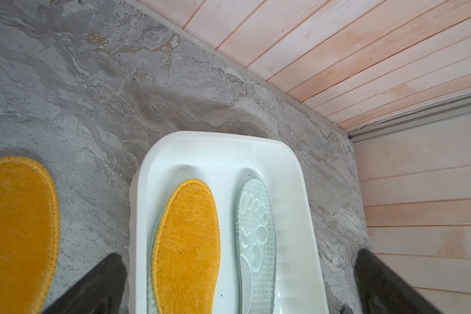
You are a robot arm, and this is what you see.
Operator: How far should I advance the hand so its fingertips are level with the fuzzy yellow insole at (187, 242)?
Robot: Roughly 10.8 centimeters ahead of the tips.
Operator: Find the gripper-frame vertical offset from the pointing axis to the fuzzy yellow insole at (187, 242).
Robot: Go 12.4 centimeters down.
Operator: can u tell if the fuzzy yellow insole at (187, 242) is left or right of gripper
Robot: Going by the photo, left.
